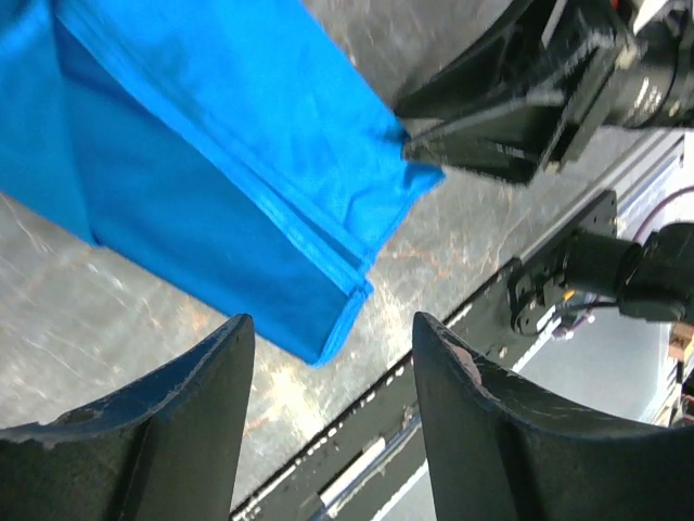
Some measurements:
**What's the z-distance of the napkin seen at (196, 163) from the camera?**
~23.5 centimetres

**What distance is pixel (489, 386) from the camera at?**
~8.7 centimetres

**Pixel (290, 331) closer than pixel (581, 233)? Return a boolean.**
true

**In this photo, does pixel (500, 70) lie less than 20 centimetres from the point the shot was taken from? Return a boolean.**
false

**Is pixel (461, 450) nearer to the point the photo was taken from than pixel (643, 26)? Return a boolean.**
true

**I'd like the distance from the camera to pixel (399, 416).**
~40.2 centimetres

